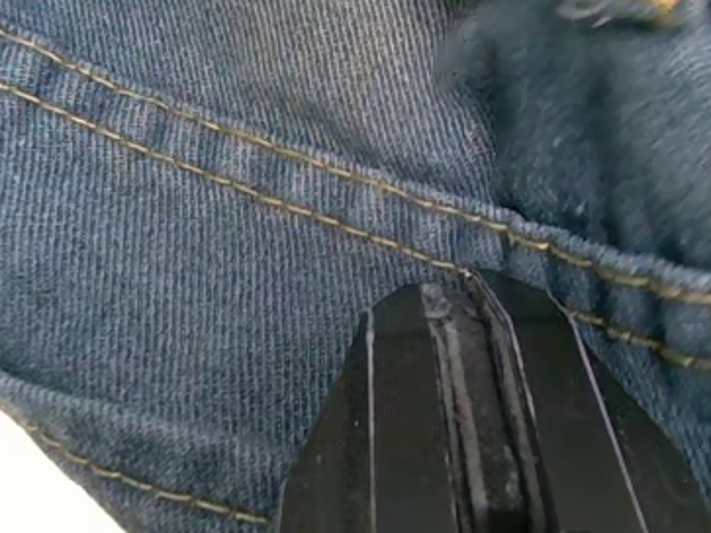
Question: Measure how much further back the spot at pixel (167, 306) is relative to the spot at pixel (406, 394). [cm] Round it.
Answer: 3 cm

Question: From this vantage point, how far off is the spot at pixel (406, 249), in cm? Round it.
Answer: 10 cm

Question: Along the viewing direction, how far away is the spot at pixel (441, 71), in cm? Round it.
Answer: 9 cm

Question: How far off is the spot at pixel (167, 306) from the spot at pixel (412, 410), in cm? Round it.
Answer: 5 cm

